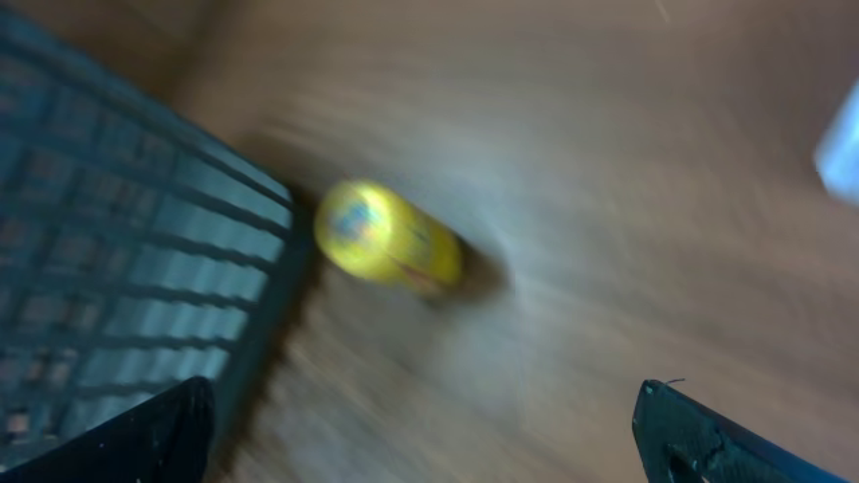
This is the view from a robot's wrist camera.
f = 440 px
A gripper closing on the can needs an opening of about 5.2 centimetres.
